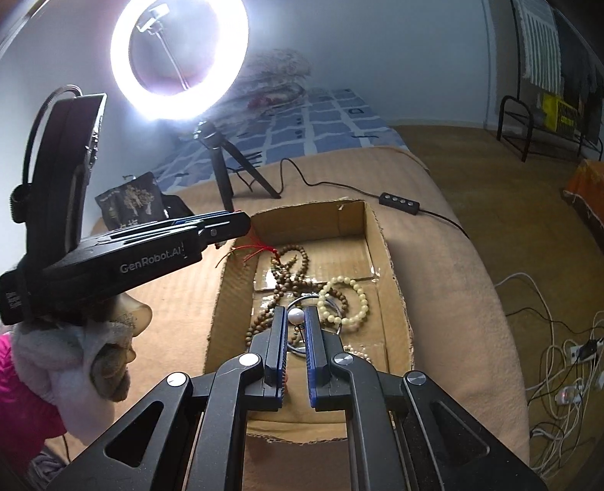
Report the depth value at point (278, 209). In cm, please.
Estimated at 31.4 cm.
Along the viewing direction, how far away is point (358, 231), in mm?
Close to 326 mm.
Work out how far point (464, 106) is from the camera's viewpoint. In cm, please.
Around 124.7 cm.
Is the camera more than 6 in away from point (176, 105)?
Yes.
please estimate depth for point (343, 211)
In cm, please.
Roughly 30.7 cm from the viewpoint.
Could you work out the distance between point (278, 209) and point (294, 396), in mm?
Looks like 229 mm.
